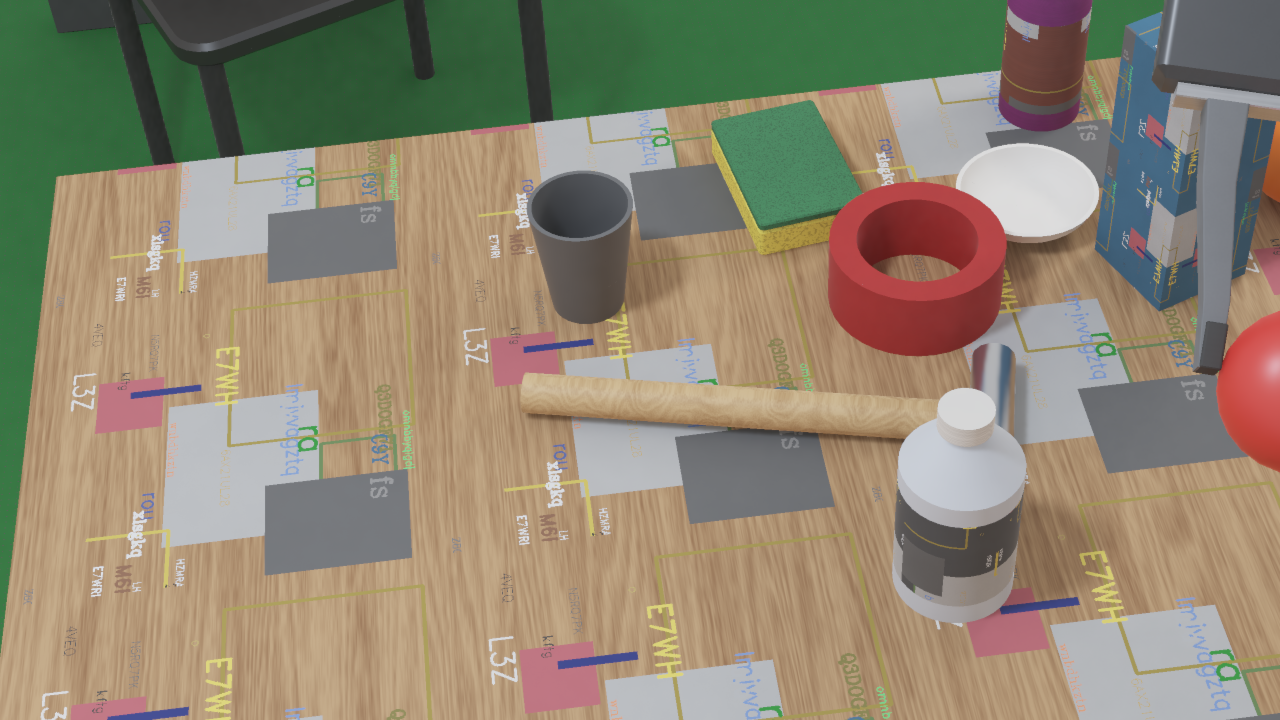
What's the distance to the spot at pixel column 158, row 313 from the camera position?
4.6 feet

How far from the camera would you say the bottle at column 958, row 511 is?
3.7 feet

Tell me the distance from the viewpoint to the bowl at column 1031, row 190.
4.7 feet

